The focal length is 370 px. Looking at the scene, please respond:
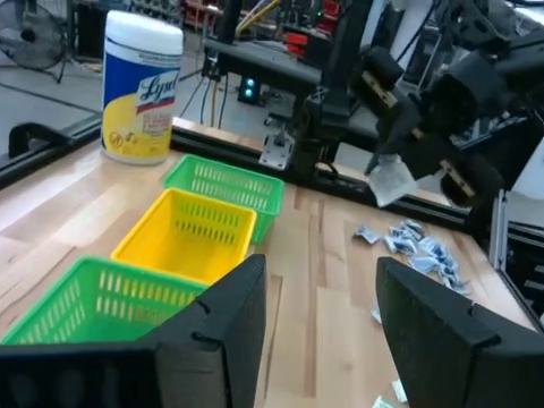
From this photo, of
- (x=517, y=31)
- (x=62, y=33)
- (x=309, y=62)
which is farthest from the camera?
(x=62, y=33)

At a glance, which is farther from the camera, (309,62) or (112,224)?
(309,62)

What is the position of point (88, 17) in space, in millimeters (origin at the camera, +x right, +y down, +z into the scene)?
(-1808, -1846, 3721)

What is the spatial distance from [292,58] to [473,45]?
848 millimetres

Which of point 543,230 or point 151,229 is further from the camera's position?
point 543,230

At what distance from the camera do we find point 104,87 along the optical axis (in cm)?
56.2

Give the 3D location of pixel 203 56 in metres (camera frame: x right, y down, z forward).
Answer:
(-0.196, -0.425, 1.068)

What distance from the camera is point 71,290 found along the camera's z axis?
30.1cm

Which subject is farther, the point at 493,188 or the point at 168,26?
the point at 168,26

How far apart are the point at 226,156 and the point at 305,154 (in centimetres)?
14.9

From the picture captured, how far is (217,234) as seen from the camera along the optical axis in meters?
0.47

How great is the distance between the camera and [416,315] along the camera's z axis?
0.08 m

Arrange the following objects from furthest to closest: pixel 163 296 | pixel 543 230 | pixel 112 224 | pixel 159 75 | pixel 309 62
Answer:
pixel 309 62
pixel 543 230
pixel 159 75
pixel 112 224
pixel 163 296

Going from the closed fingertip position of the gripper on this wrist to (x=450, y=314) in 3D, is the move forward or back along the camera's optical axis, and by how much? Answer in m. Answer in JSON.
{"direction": "back", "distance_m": 0.041}

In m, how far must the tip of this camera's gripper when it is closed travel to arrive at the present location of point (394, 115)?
0.29

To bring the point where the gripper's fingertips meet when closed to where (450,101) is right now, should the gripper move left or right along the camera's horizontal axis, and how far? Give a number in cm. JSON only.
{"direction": "right", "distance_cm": 15.8}

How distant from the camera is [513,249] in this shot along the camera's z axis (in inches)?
27.64

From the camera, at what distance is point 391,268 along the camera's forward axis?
9.4cm

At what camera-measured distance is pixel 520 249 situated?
700 mm

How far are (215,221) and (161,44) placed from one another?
0.900ft

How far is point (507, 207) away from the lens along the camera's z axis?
0.66 m

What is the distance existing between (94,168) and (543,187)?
4411mm

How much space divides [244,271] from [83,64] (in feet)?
14.72

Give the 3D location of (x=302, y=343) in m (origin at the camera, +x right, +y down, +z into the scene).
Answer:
(0.031, 0.141, 0.367)

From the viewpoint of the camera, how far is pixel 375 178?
352mm

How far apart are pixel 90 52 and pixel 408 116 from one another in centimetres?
427.7

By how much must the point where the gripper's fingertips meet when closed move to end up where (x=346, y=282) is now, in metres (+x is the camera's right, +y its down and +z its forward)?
(0.081, 0.082, 0.363)
